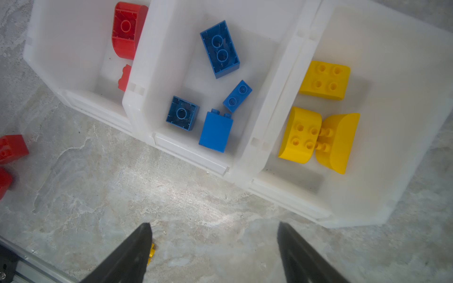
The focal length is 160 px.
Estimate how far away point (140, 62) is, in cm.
14.2
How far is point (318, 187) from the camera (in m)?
0.21
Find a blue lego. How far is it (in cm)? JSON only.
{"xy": [216, 37], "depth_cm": 18.4}
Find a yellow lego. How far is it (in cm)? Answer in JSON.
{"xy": [335, 139], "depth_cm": 17.2}
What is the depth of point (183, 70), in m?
0.20
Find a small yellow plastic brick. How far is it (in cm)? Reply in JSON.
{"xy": [324, 83], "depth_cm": 17.8}
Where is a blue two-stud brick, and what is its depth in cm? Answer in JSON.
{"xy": [183, 112], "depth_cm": 20.2}
